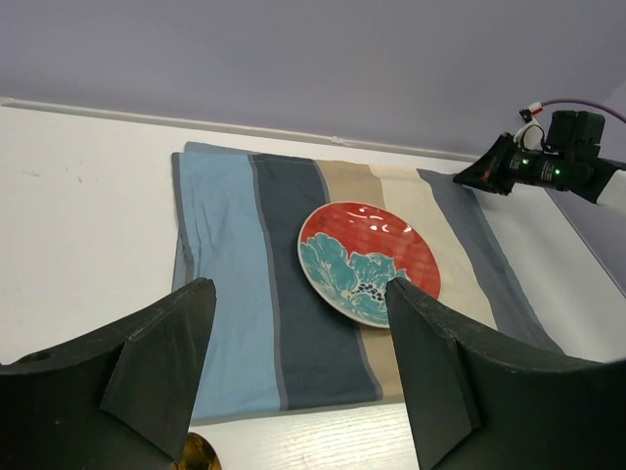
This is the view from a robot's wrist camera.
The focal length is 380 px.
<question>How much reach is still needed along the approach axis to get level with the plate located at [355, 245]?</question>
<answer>27.1 cm ahead.</answer>
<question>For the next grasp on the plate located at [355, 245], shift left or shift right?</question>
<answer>Going by the photo, right.</answer>
